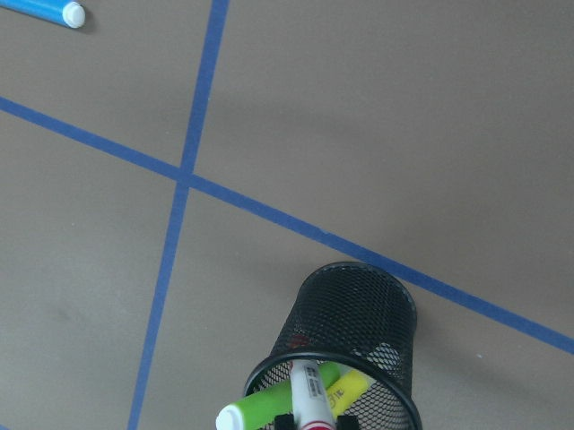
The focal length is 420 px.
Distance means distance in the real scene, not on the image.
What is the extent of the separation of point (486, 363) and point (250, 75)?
10.14 inches

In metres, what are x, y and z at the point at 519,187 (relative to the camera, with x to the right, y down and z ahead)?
(0.139, -0.017, 0.248)

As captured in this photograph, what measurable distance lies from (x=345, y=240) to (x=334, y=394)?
0.358 feet

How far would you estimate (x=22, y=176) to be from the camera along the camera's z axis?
356 millimetres

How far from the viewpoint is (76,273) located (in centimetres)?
38.0

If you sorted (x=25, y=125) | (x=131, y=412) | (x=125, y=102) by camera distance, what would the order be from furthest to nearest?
1. (x=131, y=412)
2. (x=25, y=125)
3. (x=125, y=102)

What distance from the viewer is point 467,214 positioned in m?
0.263

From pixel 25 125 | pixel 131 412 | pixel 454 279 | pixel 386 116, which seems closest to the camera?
pixel 386 116

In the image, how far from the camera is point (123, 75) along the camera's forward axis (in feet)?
0.971

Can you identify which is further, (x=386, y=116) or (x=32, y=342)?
(x=32, y=342)

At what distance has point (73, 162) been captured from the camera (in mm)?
336

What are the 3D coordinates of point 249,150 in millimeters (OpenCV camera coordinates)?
(-26, -46, 289)

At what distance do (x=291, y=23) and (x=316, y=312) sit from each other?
0.568 ft

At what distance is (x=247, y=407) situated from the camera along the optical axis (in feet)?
0.618

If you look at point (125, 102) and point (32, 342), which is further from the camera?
point (32, 342)

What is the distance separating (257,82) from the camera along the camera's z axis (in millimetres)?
271

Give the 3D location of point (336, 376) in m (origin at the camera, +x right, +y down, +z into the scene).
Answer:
(0.027, 0.086, 0.223)

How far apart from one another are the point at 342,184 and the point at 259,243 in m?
0.079

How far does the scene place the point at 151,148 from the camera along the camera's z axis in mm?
311

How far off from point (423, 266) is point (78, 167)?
0.277m

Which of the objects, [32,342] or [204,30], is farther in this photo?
[32,342]

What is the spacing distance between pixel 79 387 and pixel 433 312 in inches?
14.63

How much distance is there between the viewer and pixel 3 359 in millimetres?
461
